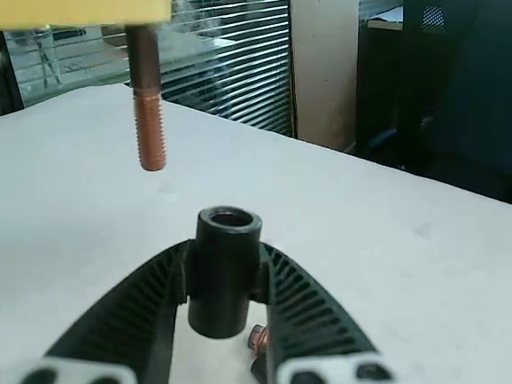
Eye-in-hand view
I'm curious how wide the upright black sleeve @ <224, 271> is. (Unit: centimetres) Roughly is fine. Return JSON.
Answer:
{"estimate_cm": 2}
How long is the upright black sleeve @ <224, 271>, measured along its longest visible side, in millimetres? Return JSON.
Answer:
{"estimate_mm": 41}
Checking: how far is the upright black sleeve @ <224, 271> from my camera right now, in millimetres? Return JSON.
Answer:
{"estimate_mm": 118}
